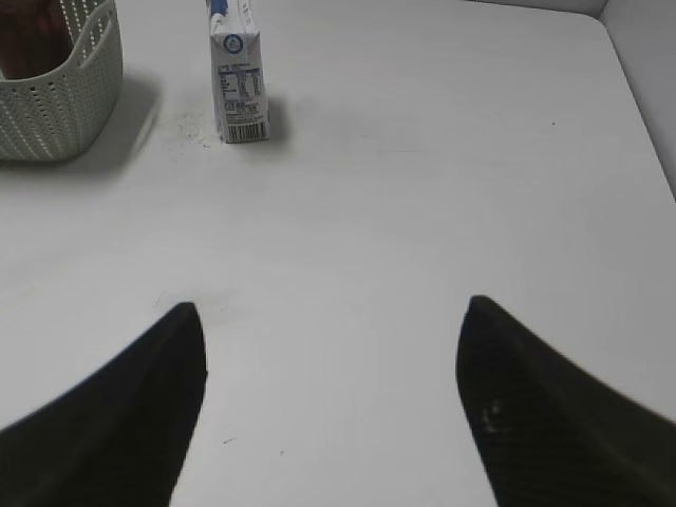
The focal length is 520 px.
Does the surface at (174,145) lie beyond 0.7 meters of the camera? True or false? False
